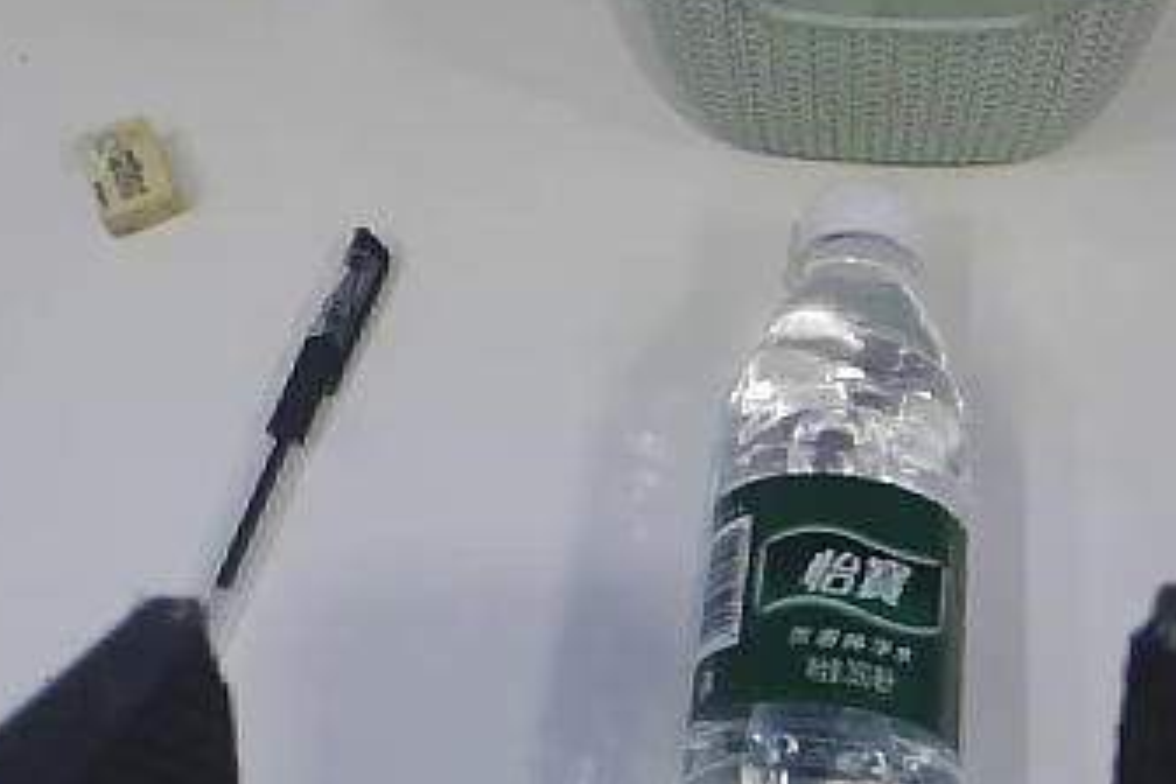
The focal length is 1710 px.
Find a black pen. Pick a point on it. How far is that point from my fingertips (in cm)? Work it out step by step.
Where the fingertips would meet: pixel (666, 647), depth ≈ 12.1 cm
Black pen: pixel (330, 344), depth ≈ 46.8 cm
Ahead = object depth - fingertip depth = 46.8 - 12.1 = 34.7 cm
Right of the fingertips ≈ -9.5 cm
Down from the fingertips ≈ -1.0 cm
Total distance = √(ahead² + right² + down²) = √(34.7² + (-9.5)² + (-1.0)²) = 36.0 cm
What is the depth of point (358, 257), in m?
0.483
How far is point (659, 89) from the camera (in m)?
0.519
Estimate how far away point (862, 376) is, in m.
0.412
